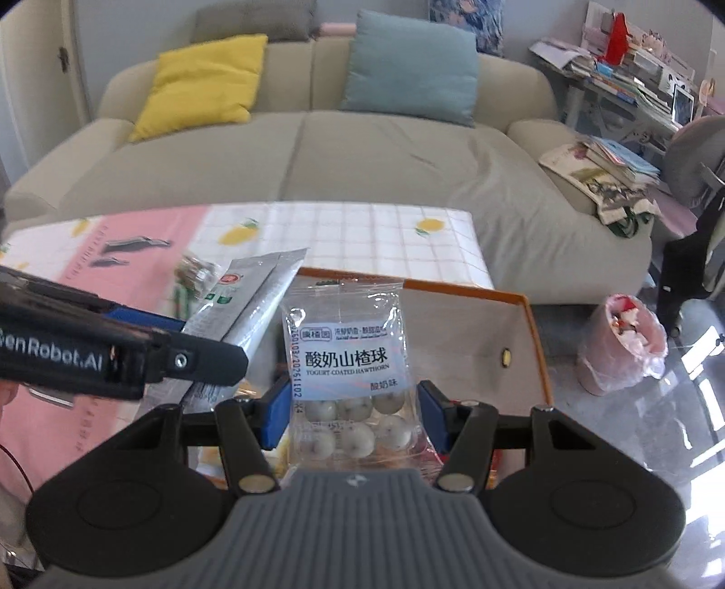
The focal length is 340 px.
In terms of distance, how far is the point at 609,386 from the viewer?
680 mm

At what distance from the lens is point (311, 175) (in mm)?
697

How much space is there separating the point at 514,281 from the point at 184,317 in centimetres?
70.6

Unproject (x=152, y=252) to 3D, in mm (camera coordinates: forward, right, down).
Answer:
(515, -363, -95)

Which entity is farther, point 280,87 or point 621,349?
point 280,87

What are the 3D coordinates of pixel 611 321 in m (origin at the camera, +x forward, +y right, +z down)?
(0.679, 0.633, 0.037)

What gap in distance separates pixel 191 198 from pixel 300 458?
2.236ft

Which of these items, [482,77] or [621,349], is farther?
[482,77]

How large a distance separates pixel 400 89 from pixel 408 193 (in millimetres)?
537

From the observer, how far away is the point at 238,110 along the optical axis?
0.879 m

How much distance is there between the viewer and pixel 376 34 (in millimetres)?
862

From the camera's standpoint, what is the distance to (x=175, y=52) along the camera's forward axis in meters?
0.850

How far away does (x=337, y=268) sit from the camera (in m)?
0.500

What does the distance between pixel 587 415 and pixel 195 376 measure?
3.321 feet

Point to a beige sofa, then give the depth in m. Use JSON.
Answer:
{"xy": [363, 150], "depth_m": 0.766}

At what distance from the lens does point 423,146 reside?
0.790 meters

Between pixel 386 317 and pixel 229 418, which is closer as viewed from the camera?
pixel 229 418

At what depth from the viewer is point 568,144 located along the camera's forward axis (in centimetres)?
85.1
